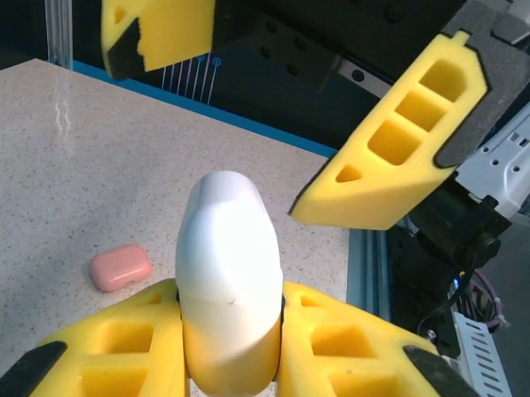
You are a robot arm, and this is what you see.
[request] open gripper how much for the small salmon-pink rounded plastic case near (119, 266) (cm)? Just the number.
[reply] 4.1
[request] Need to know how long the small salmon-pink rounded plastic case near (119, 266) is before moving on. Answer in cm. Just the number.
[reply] 5.9
